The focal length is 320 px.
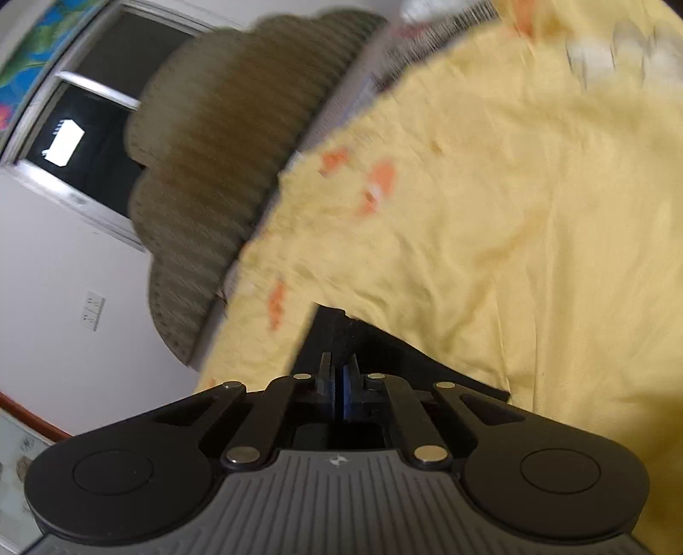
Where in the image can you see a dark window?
[81,124]

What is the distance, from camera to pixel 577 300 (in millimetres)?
98

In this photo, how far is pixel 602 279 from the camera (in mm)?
90

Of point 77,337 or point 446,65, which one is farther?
point 77,337

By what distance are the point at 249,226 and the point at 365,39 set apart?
1338 mm

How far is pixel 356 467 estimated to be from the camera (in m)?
0.05

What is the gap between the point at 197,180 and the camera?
122.5cm

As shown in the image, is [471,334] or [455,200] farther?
[455,200]

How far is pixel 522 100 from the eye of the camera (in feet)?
0.53

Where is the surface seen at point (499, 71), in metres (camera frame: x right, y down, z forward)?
(0.137, -0.186, 0.200)

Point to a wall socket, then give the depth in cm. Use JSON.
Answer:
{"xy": [94, 306], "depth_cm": 115.1}

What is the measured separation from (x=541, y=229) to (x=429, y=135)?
174mm

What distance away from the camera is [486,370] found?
0.419ft

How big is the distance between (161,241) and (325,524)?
4.603 ft

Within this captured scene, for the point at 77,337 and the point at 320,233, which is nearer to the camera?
the point at 320,233

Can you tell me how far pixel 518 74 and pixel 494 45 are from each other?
97 mm

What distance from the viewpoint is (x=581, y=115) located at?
114 millimetres

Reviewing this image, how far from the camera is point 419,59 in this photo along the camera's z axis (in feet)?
1.59

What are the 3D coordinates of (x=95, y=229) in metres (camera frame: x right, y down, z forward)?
(-1.106, -0.273, 1.127)
